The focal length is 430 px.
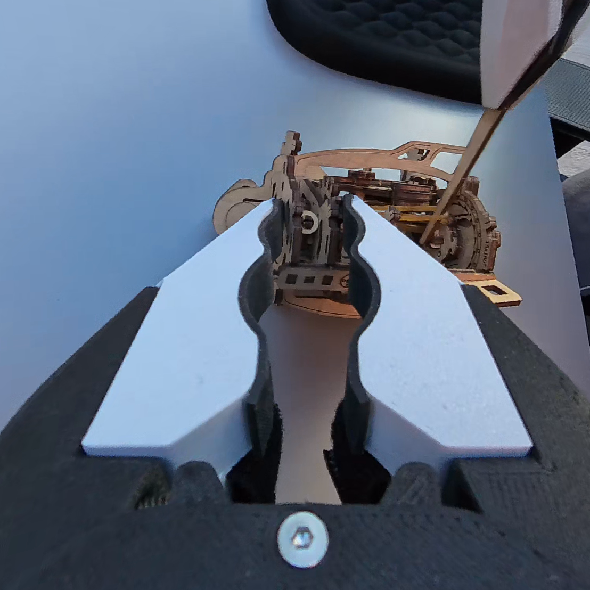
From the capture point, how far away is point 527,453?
6.5cm

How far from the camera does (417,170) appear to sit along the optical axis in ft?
0.50

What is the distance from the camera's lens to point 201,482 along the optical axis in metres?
0.06

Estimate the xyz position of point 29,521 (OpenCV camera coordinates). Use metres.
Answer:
(-0.034, 0.028, 0.062)

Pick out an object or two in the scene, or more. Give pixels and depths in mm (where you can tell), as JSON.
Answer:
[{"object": "half-built wooden model", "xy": [386, 205]}, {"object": "strip", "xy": [460, 172], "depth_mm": 149}, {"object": "black padded chair armrest", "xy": [375, 0], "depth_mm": 228}]

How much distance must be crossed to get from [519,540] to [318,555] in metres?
0.02

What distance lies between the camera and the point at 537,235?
24.8cm

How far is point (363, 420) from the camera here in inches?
2.92

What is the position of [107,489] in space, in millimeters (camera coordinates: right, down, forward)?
(-25, 25, 64)

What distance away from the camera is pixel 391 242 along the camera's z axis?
10.6cm

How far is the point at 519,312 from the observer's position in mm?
235

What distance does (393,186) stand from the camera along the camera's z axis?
0.16 m
